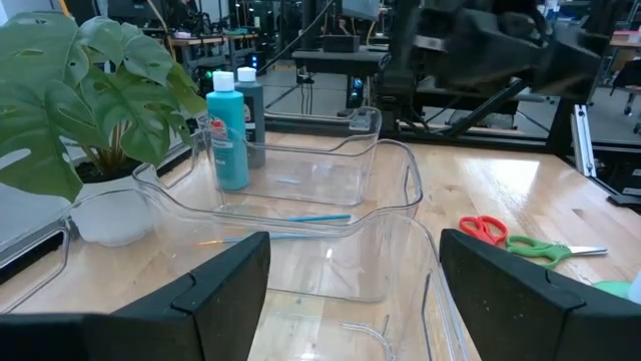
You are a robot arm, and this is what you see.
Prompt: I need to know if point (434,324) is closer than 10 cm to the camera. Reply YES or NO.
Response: NO

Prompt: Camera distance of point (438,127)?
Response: Approximately 78.7 cm.

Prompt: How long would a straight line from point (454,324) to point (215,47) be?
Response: Looks like 545.4 cm.

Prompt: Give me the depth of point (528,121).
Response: I'd say 83.1 cm.

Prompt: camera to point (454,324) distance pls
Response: 27.5 cm or so.

